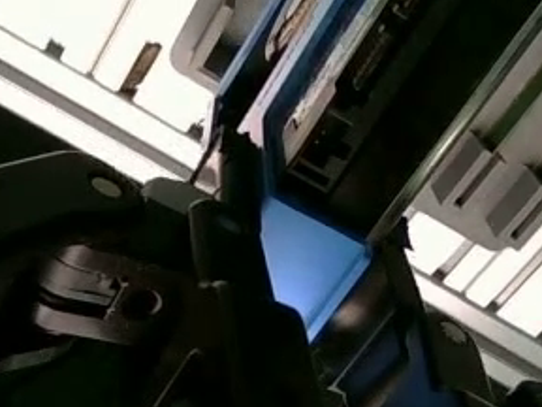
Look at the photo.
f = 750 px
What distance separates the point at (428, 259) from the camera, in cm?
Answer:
41.9 cm.
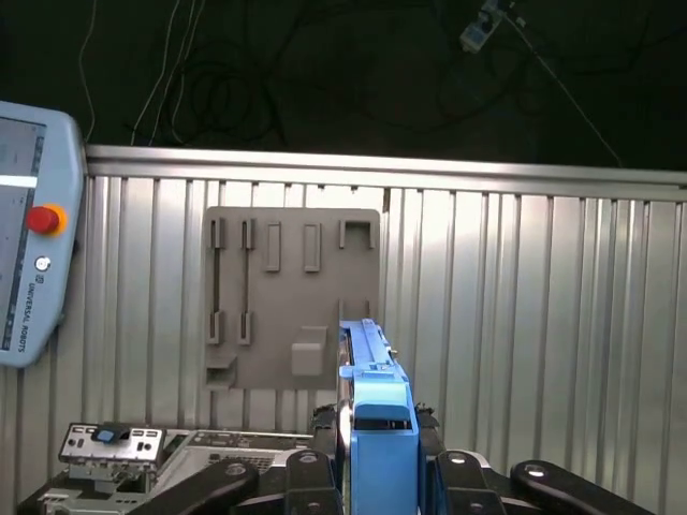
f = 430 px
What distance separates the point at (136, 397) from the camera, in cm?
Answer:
51.6 cm.
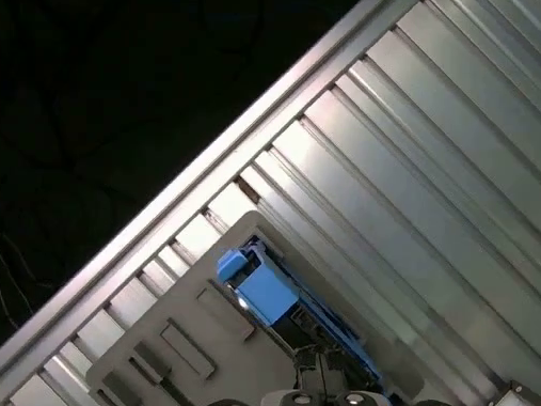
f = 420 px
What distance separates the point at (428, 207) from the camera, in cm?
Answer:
37.4 cm.
